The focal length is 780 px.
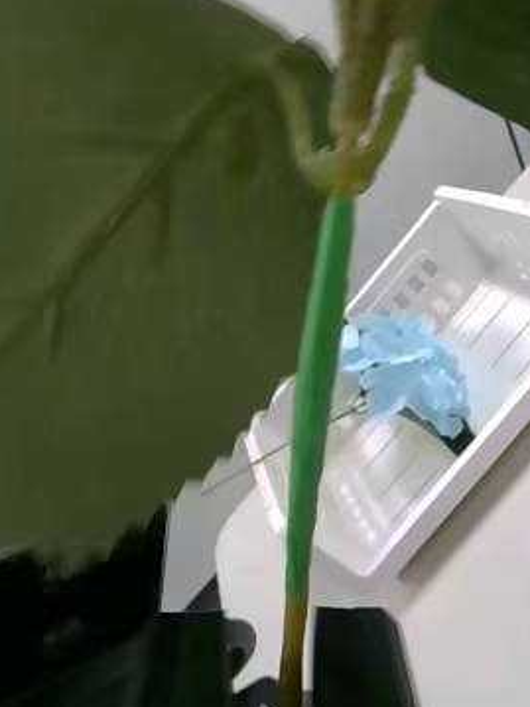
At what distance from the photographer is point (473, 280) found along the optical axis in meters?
0.900

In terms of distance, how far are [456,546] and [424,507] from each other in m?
0.043

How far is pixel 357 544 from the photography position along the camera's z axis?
76.6cm

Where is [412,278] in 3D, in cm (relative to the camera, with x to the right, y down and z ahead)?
(17.0, -8.8, 89.5)

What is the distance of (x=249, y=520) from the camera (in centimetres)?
104.5

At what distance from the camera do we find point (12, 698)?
0.174 m

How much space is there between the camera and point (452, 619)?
25.11 inches

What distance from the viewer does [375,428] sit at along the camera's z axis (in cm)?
89.4

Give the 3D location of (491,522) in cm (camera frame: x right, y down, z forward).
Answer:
(18.7, 13.8, 66.7)

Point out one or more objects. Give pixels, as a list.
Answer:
- large toothed leaf (26,266)

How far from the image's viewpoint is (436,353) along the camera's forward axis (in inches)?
29.31

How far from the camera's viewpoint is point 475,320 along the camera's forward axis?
860 millimetres
